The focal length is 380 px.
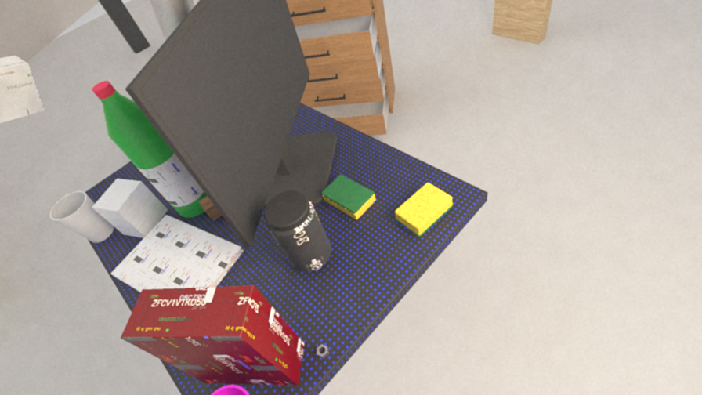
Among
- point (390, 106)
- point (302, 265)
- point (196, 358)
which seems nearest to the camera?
point (196, 358)

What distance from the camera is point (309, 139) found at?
35.52 inches

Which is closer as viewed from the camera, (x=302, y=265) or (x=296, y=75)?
(x=302, y=265)

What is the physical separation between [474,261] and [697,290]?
0.657 m

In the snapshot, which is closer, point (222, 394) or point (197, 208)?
point (222, 394)

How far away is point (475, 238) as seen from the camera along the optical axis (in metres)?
1.432

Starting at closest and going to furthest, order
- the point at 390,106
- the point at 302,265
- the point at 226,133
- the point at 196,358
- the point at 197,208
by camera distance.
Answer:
the point at 196,358, the point at 226,133, the point at 302,265, the point at 197,208, the point at 390,106

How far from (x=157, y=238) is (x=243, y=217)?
0.294m

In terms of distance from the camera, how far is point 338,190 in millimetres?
755

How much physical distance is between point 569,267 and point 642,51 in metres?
1.385

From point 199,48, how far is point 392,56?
2.041 meters

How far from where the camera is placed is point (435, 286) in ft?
4.407

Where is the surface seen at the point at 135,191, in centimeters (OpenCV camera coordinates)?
(-44.5, -1.2, 77.8)

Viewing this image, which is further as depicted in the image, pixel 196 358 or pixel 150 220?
pixel 150 220

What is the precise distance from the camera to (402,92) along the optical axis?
6.933 feet

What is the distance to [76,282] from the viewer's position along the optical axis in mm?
1709

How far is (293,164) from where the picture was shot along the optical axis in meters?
0.856

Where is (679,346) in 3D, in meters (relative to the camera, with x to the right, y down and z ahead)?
(0.942, 0.428, 1.076)

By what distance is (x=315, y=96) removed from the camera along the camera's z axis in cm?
188.5

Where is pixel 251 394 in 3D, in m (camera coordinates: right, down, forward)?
(-0.148, 0.295, 0.562)

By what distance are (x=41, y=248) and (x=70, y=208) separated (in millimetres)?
1469

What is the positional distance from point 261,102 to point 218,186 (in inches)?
8.47

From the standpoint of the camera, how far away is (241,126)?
2.041ft
